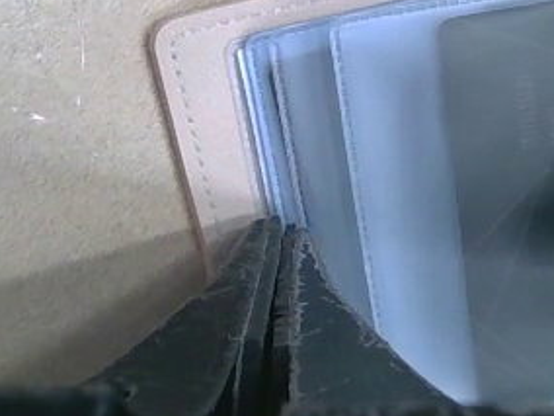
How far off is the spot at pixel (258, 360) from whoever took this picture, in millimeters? Roughly 87 millimeters from the viewpoint.
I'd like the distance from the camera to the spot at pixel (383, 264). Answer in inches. 6.0 inches or so.
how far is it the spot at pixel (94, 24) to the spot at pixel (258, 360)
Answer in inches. About 2.7 inches, straight-line.
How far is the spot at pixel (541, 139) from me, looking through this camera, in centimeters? I'd estimate 14.3 centimeters.
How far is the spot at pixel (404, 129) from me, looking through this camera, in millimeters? Depth: 144 millimeters.
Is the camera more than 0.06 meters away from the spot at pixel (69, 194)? Yes.
